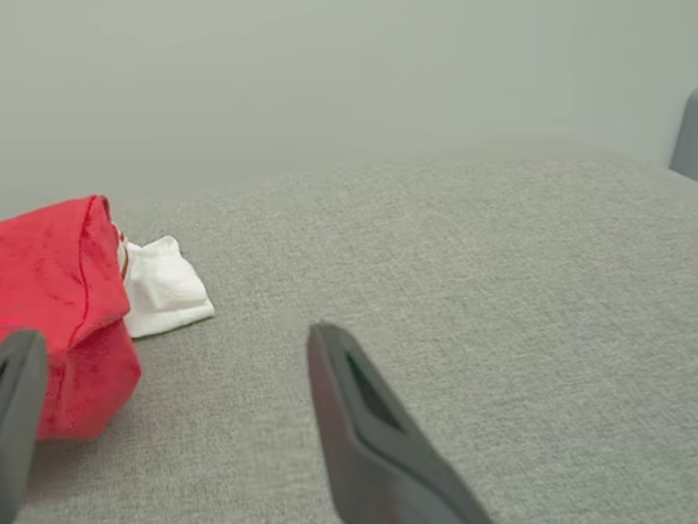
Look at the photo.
the point at (169, 161) range from camera - 0.754 m
the point at (155, 263) depth (from camera) - 0.353 m
the point at (152, 40) vs the point at (170, 357) farther - The point at (152, 40)
